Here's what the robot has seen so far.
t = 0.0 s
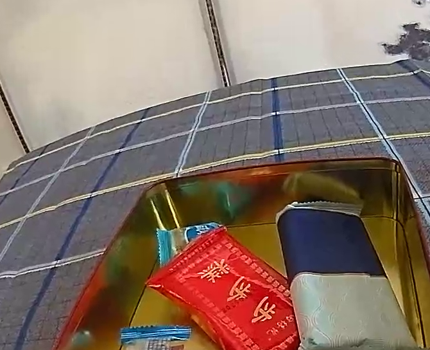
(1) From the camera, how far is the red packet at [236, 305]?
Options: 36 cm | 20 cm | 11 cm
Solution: 20 cm
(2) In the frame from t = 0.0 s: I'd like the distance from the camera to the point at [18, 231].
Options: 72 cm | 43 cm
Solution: 43 cm
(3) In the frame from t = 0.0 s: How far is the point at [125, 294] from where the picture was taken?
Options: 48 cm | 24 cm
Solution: 24 cm
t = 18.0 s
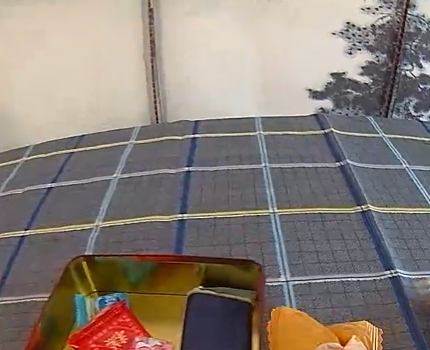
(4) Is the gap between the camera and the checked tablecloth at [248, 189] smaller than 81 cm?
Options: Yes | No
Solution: Yes
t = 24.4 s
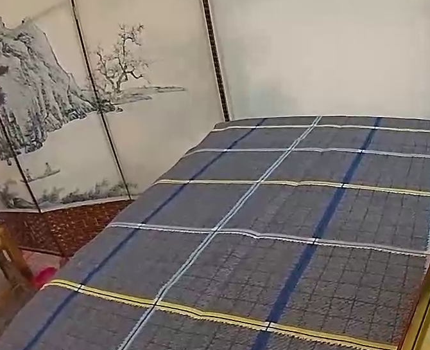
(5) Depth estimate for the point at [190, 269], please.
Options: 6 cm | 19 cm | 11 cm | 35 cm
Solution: 35 cm
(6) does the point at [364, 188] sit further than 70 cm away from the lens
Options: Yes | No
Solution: No
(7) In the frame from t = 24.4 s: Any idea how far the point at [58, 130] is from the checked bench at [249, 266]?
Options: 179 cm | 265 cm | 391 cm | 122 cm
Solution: 122 cm
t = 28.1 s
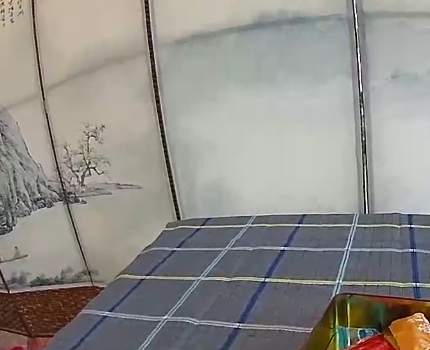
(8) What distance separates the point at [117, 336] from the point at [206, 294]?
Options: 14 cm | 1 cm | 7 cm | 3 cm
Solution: 14 cm
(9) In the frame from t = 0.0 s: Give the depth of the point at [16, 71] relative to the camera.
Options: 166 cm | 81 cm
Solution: 81 cm
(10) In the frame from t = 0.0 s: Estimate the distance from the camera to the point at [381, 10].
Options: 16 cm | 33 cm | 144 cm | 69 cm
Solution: 69 cm
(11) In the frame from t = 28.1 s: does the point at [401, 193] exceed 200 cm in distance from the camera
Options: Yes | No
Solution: No
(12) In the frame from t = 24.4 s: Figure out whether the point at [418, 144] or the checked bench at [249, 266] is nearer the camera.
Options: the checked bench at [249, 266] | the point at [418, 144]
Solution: the checked bench at [249, 266]
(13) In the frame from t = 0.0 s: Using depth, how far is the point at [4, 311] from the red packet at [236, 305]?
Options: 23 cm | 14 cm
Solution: 23 cm
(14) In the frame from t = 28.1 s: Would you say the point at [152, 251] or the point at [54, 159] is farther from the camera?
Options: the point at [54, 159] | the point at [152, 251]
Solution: the point at [54, 159]
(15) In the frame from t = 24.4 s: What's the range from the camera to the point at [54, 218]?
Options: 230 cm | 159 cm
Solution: 159 cm
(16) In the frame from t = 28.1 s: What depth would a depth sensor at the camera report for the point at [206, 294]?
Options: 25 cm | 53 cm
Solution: 53 cm
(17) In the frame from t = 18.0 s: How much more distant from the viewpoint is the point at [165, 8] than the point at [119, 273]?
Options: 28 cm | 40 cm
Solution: 40 cm
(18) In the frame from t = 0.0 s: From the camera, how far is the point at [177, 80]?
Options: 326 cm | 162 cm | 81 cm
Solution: 81 cm
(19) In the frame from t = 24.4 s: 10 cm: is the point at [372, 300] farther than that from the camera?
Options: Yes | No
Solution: Yes
